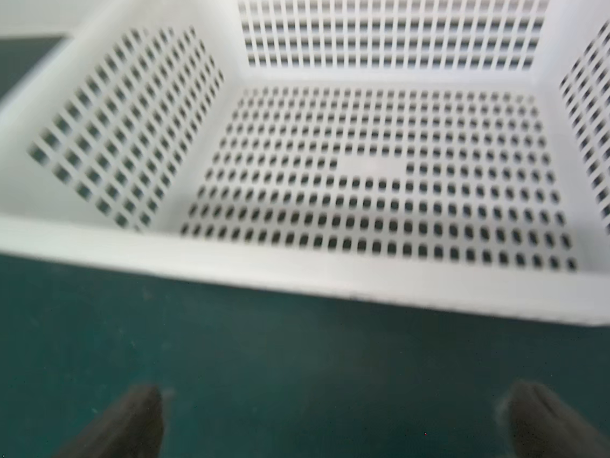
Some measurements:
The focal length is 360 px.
Tool frame: the white rectangular perforated plastic basket located at [499, 122]'s up/down offset from the tool axis? Up: 1.0 cm.
Compared with the jaws, is the white rectangular perforated plastic basket located at [499, 122] on the left or the right? Right.
How far from the camera would you say the white rectangular perforated plastic basket located at [499, 122] is? About 30.1 cm.
